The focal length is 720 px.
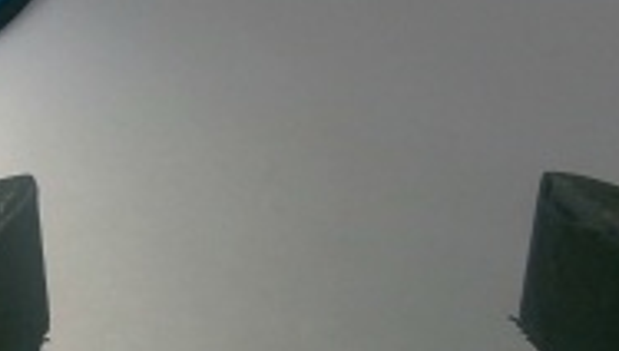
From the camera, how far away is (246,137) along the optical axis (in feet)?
0.664

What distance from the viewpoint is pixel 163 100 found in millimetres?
210

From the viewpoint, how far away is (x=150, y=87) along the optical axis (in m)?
0.213

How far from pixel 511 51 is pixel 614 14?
38mm

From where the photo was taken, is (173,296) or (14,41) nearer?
(173,296)

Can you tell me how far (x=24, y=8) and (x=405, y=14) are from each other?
0.405 feet

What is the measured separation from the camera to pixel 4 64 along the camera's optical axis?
0.709 feet

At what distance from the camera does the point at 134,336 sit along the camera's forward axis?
0.540ft

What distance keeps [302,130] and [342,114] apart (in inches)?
0.51

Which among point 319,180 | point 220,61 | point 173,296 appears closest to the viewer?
point 173,296

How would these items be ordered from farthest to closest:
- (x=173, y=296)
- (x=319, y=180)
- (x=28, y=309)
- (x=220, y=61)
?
(x=220, y=61) → (x=319, y=180) → (x=173, y=296) → (x=28, y=309)

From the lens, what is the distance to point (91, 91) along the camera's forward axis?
8.31 inches

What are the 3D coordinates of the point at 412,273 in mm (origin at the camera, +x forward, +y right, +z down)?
(178, 25, 24)

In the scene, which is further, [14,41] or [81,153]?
[14,41]

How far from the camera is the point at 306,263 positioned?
179mm

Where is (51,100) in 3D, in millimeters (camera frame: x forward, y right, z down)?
(208, -77, -22)

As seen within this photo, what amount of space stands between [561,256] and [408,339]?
0.263 ft

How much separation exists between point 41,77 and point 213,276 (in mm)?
88

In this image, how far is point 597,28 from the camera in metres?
0.235

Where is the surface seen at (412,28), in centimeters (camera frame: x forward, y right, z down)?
(23.2, 3.1, -4.5)

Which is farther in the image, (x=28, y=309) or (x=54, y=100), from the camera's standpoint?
(x=54, y=100)

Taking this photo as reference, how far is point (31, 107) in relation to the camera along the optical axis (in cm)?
20.6

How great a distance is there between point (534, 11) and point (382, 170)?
0.272 feet
